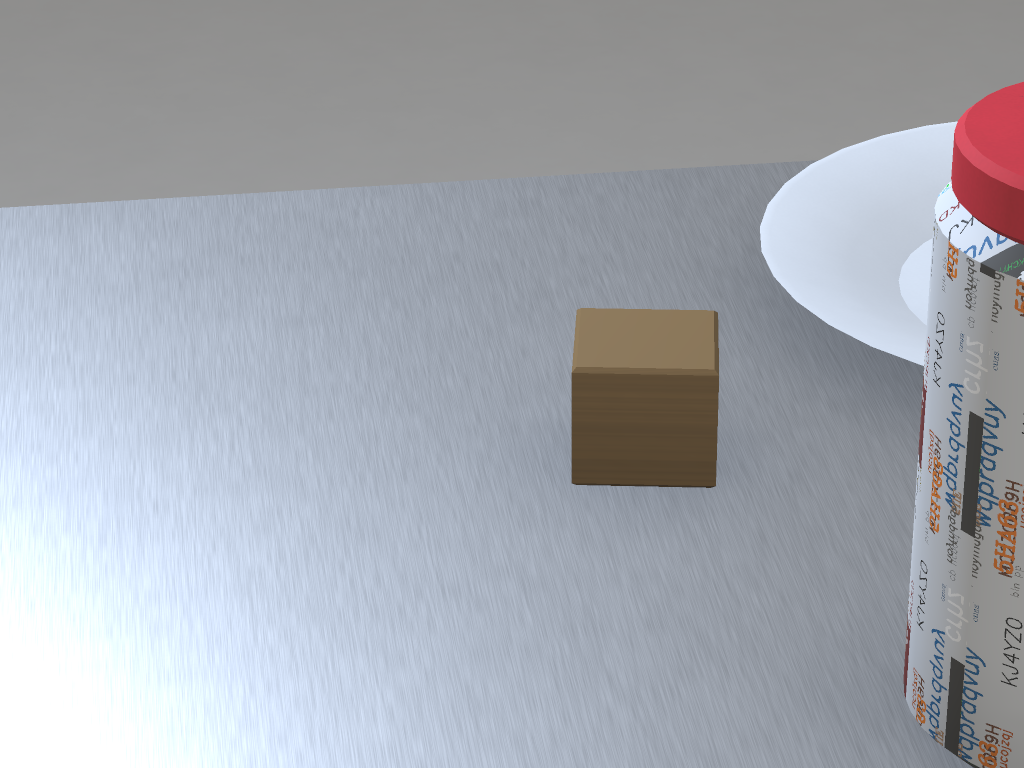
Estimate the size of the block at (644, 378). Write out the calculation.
Real span ≈ 4.9 cm
Edges: (643, 485), (646, 309)
Span in pixels = √((646 - 643)² + (485 - 309)²) = 176 px
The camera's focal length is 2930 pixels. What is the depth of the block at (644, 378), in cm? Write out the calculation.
Depth = focal length · real span / span in pixels = 2930 · 4.9 / 176 = 81.6 cm
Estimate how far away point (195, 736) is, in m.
0.683
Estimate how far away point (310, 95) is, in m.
3.239
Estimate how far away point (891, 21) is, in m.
3.429
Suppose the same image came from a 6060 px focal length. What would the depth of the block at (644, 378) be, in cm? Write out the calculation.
Depth = focal length · real span / span in pixels = 6060 · 4.9 / 176 = 168.7 cm
